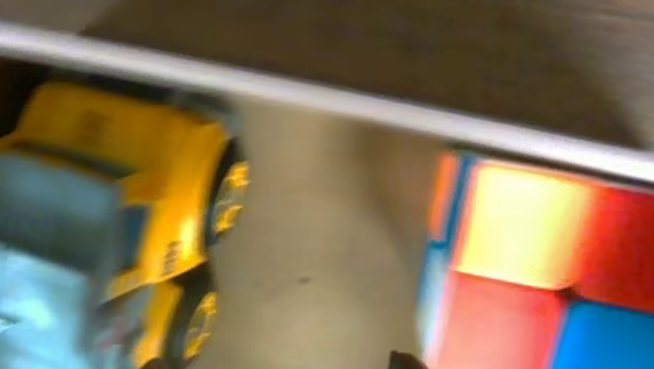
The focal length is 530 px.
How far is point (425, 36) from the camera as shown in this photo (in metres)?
0.164

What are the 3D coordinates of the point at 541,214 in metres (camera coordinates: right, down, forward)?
(0.045, 0.006, 0.118)

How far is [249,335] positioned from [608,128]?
0.424 feet

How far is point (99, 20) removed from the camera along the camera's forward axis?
17.2cm

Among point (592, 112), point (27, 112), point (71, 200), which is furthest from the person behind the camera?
point (592, 112)

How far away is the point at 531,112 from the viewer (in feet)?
0.539

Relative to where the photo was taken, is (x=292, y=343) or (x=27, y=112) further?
(x=292, y=343)

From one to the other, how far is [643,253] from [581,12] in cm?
7.5

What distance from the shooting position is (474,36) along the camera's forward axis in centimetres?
16.2

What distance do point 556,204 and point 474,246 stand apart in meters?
0.019

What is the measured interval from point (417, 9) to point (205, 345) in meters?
0.132

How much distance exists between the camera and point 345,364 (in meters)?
0.182

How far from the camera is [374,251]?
17.4 centimetres

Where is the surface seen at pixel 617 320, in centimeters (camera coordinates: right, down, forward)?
(6.1, 2.9, 12.0)

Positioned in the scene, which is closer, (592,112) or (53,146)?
(53,146)

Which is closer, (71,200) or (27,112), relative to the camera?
(71,200)

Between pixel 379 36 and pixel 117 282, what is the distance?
10.4 cm

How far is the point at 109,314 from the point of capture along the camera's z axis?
0.116 m

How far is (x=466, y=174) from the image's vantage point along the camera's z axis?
11.9 cm

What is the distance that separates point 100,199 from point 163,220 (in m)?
0.021

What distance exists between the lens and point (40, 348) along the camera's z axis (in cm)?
11.3

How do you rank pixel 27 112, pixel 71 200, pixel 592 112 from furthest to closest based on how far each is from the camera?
1. pixel 592 112
2. pixel 27 112
3. pixel 71 200

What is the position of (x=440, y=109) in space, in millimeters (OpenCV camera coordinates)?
(34, -23, 166)
